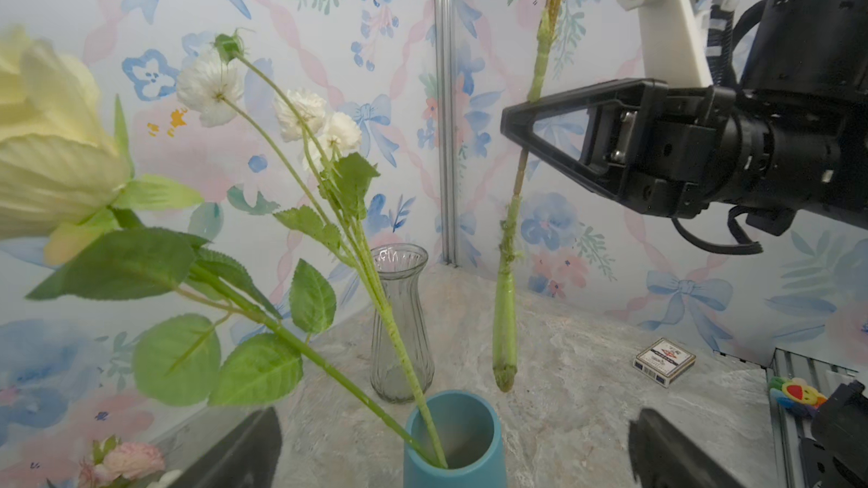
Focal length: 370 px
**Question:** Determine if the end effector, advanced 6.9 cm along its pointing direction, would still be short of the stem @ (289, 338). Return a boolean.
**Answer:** True

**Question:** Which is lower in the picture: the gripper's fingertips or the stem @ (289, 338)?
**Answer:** In the picture, the gripper's fingertips appear lower than the stem @ (289, 338).

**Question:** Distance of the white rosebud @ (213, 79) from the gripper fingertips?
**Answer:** 38.2 cm in a straight line.

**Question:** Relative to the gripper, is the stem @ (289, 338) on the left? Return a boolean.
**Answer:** True

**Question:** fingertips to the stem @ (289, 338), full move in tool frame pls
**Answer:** Move the gripper 9.1 cm to the left, 6.3 cm down and 9.8 cm forward.

